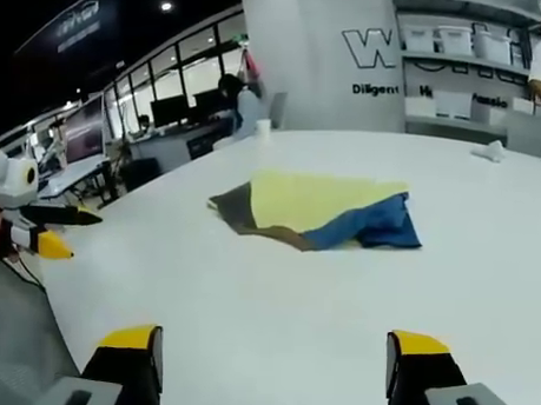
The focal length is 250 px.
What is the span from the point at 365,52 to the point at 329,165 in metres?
2.300

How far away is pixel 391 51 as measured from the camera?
79.60 inches

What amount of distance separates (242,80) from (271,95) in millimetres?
470

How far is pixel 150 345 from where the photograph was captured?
0.262 feet

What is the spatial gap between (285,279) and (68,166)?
3.388 feet

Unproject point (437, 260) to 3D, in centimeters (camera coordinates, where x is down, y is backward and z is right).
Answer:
(7.3, -26.7, 21.9)

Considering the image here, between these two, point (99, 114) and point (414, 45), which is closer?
point (99, 114)

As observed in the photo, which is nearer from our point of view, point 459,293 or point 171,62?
point 459,293

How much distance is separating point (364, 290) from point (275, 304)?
0.335 ft

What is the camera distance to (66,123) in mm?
767

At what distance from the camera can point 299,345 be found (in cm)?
20.6

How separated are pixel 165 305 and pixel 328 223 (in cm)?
26.0

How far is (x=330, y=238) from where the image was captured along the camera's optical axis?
34.5 cm

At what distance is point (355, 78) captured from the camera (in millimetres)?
2359

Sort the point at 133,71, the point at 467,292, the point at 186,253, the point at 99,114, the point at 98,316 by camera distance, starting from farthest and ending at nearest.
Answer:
the point at 133,71, the point at 99,114, the point at 186,253, the point at 98,316, the point at 467,292

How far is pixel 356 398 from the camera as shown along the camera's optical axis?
145 millimetres

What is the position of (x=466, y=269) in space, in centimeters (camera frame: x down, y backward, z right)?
(8.1, -23.9, 25.0)

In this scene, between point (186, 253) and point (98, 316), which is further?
point (186, 253)

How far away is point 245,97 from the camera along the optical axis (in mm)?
2200

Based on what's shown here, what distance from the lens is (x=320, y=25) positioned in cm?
222.3

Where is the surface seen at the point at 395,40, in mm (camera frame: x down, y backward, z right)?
(-1700, -1947, 1279)

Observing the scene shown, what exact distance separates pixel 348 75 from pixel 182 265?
8.842 feet

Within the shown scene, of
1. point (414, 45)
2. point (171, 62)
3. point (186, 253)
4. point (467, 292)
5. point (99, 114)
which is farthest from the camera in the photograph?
point (171, 62)
